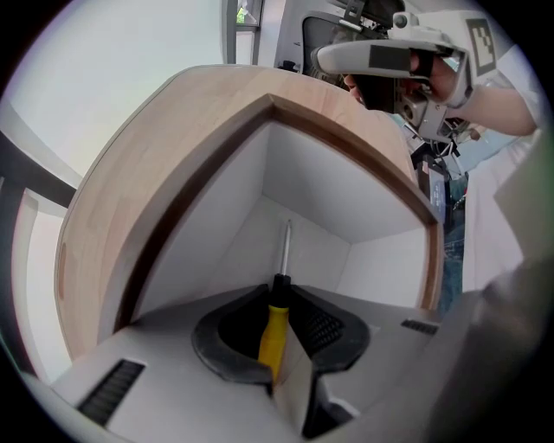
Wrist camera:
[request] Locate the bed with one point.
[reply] I don't see a bed.
